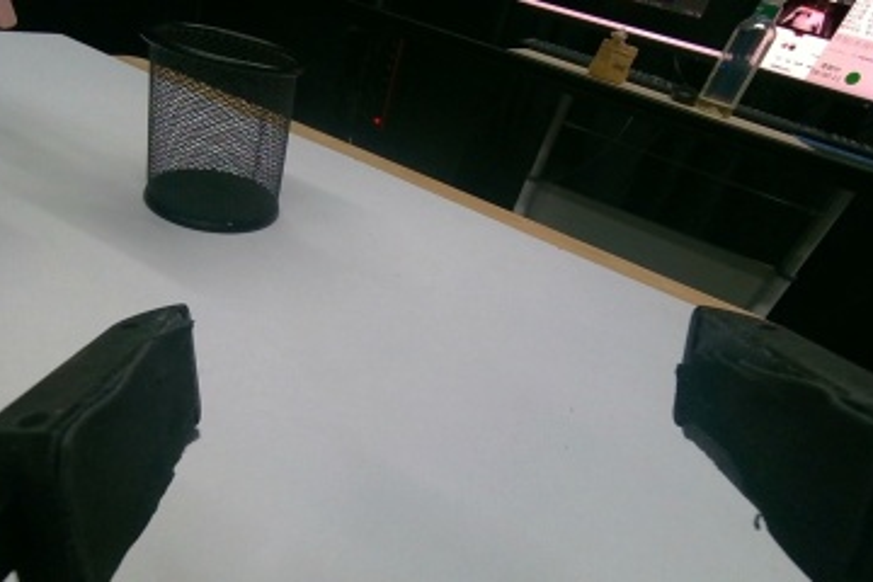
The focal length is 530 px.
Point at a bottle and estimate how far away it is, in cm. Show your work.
Position in the image: (748, 42)
Endpoints: (725, 45), (759, 64)
Span in the image = √((759 − 725)² + (64 − 45)²) = 39 px
Physical span ≈ 7.7 cm
Distance from the camera = focal length × physical span ÷ span in the image = 530 × 7.7 ÷ 39 = 104.6 cm
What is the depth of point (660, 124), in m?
1.008
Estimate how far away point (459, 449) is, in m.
0.213
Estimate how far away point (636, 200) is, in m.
1.597
